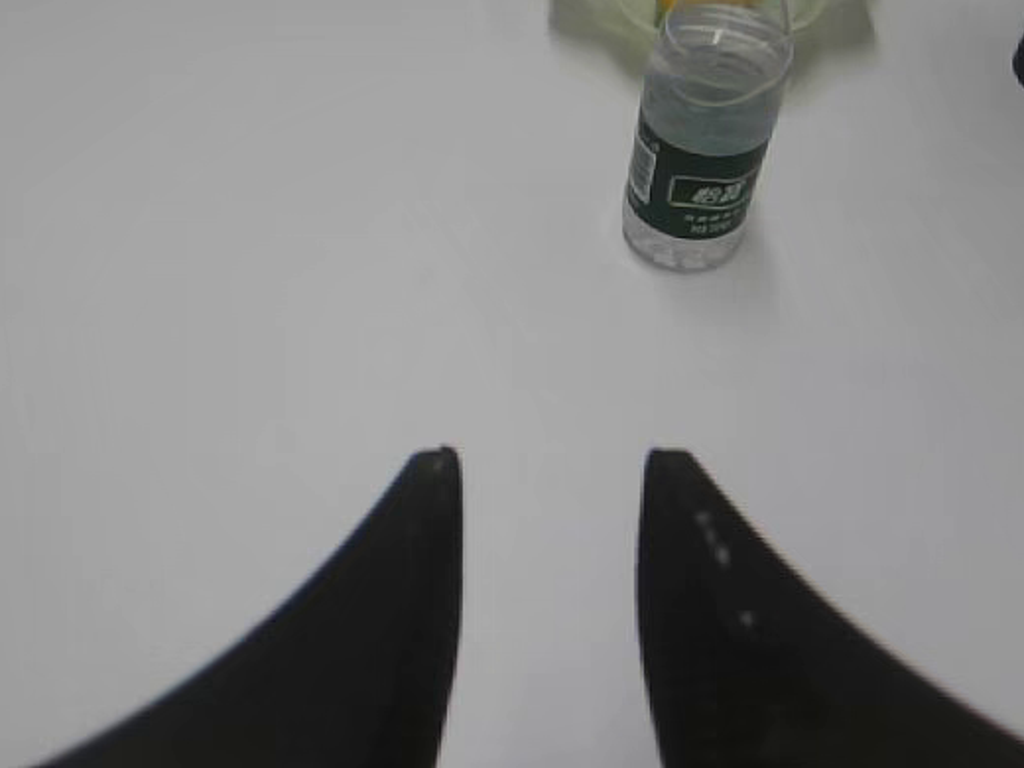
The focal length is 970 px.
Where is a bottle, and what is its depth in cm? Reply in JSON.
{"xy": [721, 54], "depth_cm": 36.9}
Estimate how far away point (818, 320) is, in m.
0.437
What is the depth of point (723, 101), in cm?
37.9
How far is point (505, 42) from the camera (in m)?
0.571
